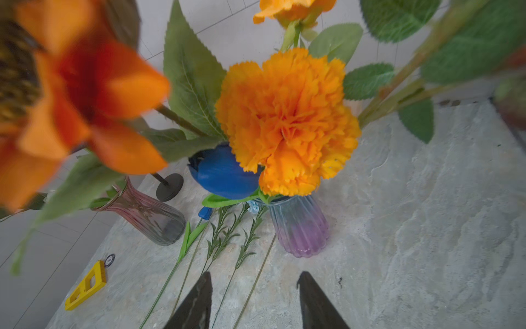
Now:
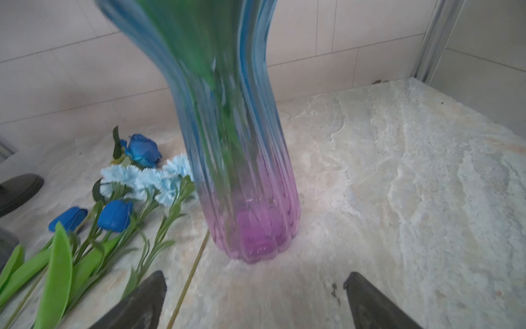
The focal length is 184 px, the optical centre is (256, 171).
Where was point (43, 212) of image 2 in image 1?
[189, 201]
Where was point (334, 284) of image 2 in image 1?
[341, 278]
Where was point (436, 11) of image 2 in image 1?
out of view
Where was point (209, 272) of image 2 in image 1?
[277, 255]
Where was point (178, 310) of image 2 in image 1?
[262, 269]
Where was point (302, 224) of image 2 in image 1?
[331, 239]
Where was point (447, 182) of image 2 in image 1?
[449, 231]
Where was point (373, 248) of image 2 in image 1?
[370, 264]
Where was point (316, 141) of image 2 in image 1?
[357, 174]
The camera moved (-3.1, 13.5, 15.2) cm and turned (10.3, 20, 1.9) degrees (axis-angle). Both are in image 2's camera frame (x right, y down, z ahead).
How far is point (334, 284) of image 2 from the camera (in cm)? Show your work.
Match in image 1: (341, 278)
Lens distortion: small, but non-square pixels can throw off triangulation
Depth ≈ 17.5 cm
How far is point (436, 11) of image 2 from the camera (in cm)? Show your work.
Match in image 1: out of view, so can't triangulate
Depth ≈ 37.7 cm
